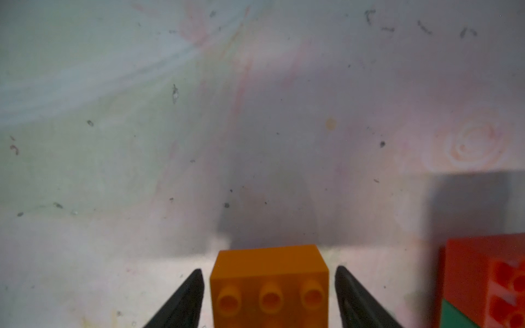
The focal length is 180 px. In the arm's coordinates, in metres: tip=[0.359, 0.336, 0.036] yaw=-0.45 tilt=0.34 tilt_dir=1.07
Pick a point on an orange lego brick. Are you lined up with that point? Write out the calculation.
Orange lego brick: pixel (268, 285)
Going straight down, the gripper lands at: (266, 275)
Error right in the picture ~ 0.001 m
Error up in the picture ~ 0.011 m (as if seen from straight overhead; perspective puts the point's pixel below the landing spot)
Picture right, in the arm's axes = (cos(yaw), sin(yaw)) = (cos(-0.45), sin(-0.45)) = (0.900, -0.435)
Picture up, in the arm's axes = (-sin(yaw), cos(yaw)) = (0.435, 0.900)
Move = error right * picture right + error up * picture up = 0.001 * (0.900, -0.435) + 0.011 * (0.435, 0.900) = (0.006, 0.009) m
Target = tip + move = (0.359, 0.336) + (0.006, 0.009) = (0.365, 0.345) m
Length of the move = sqrt(0.006**2 + 0.009**2) = 0.011 m
Lined up (within 0.02 m)? 0.011 < 0.02, so yes
